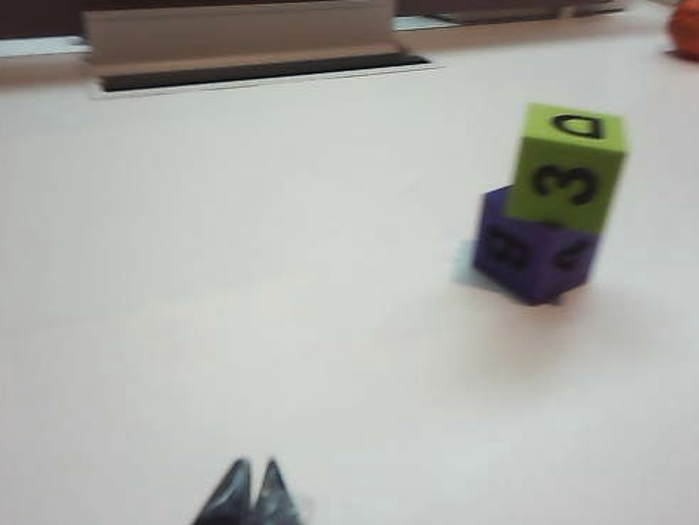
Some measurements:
**right shift needed to reach the green block @ x=566, y=167?**
yes

**Can you tell me the distance from the gripper's fingers to the purple block @ x=532, y=251?**
~29.0 cm

**How far ahead along the tool axis is the green block @ x=566, y=167 from the TCP?**
~23.9 cm

